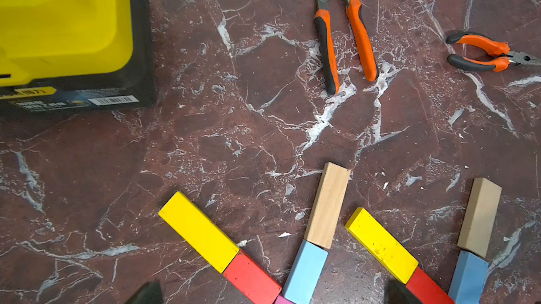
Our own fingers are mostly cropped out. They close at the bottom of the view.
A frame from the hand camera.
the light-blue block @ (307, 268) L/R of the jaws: right
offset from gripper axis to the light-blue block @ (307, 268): right 1.6 inches; down 6.4 inches
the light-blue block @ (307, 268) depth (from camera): 11.6 inches
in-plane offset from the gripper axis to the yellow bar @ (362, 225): right 4.3 inches; down 5.4 inches
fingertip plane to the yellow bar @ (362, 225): 6.9 inches
